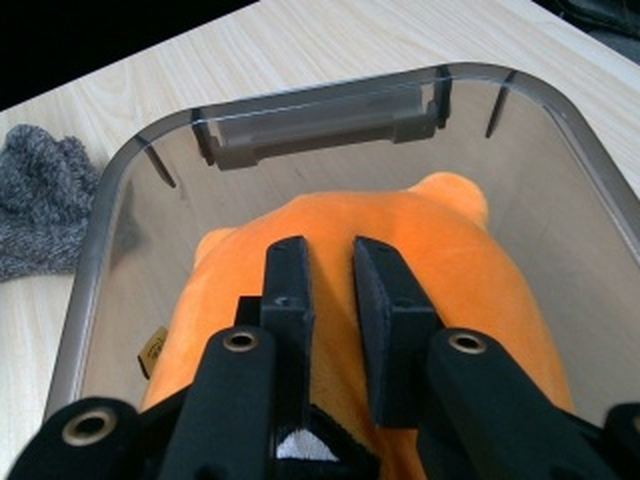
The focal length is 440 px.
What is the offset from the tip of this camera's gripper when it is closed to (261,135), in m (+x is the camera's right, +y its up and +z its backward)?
(-0.024, 0.049, -0.060)

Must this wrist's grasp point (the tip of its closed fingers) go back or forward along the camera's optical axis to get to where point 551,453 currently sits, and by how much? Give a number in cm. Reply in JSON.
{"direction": "back", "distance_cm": 6.3}

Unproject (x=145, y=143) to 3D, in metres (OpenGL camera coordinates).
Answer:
(-0.067, 0.037, -0.160)

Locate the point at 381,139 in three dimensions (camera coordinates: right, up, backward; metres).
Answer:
(0.025, 0.042, -0.182)

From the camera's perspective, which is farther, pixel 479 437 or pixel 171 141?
pixel 171 141

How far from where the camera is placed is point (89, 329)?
0.392 feet

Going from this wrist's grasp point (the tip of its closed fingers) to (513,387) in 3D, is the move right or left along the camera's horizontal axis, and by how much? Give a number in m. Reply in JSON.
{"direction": "right", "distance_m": 0.026}

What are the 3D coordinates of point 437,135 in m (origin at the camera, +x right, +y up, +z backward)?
(0.047, 0.042, -0.180)

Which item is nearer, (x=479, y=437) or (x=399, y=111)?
(x=479, y=437)

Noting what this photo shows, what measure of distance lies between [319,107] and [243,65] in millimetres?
251

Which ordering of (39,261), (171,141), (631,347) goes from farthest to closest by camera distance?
1. (39,261)
2. (171,141)
3. (631,347)

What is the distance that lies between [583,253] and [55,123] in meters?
0.40

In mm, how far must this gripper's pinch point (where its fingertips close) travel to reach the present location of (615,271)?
85

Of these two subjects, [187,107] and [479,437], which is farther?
[187,107]

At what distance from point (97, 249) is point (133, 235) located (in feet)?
0.06

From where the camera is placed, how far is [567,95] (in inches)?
12.96

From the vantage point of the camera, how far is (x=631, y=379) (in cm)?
11.4

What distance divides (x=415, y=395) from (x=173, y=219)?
136 millimetres

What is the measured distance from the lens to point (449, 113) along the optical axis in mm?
172

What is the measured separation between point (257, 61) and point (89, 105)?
6.18 inches

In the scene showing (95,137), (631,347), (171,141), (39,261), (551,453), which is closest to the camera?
(551,453)

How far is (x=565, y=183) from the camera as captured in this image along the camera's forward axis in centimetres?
14.7

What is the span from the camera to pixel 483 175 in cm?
18.5

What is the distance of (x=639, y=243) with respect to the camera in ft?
0.40

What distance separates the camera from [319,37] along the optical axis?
39.3 centimetres

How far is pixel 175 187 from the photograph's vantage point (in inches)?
6.93

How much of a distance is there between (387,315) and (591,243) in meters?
0.10
